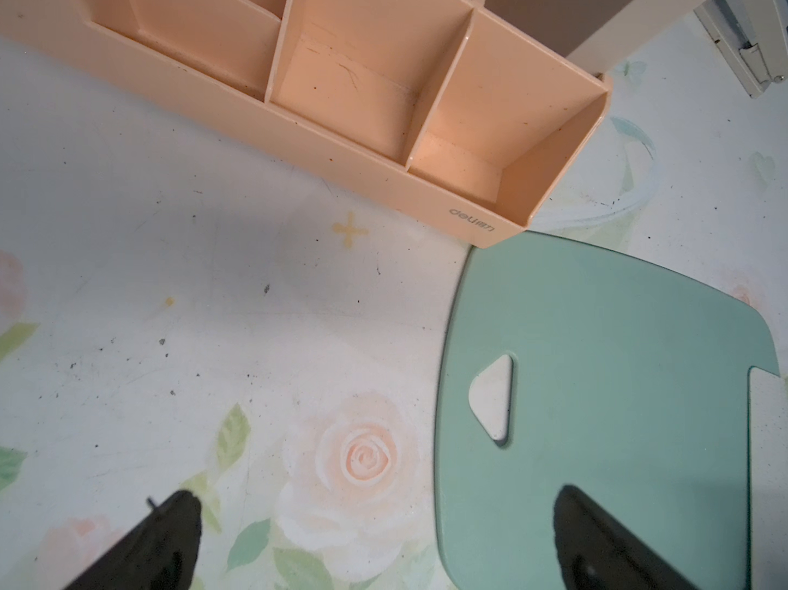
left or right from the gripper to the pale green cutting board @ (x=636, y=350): right
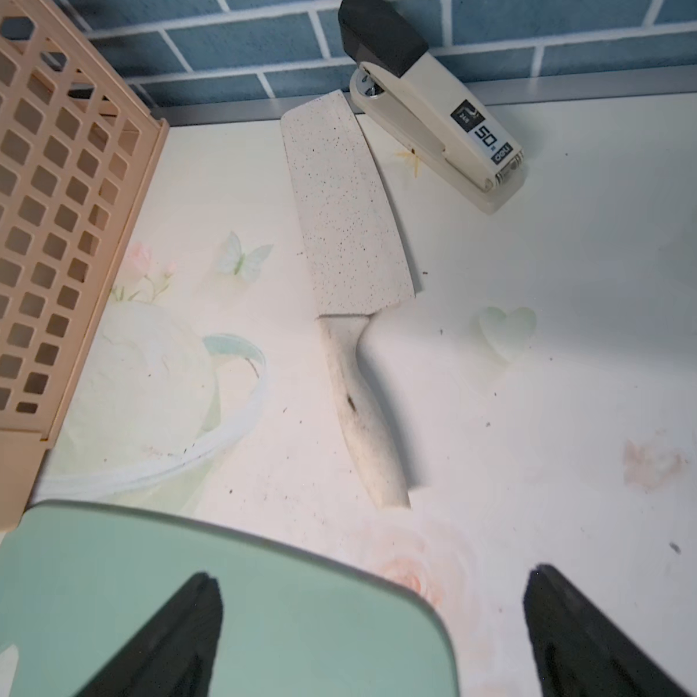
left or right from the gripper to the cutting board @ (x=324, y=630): left
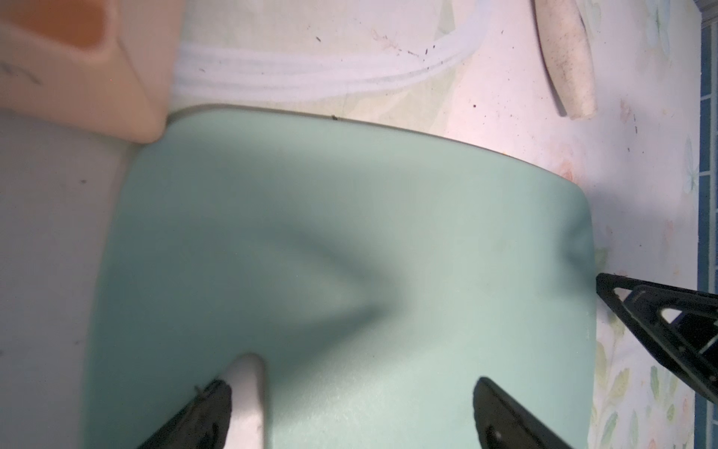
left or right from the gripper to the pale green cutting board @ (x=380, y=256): right
